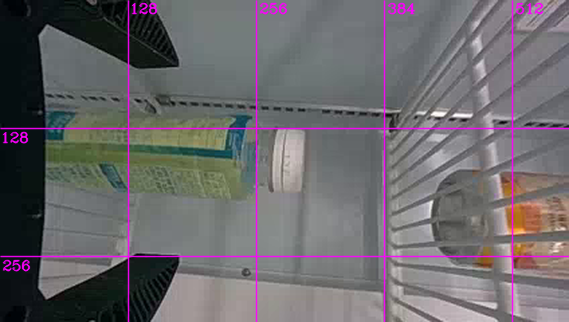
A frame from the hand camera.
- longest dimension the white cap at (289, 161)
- 3.6 cm.
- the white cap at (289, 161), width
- 1.8 cm.
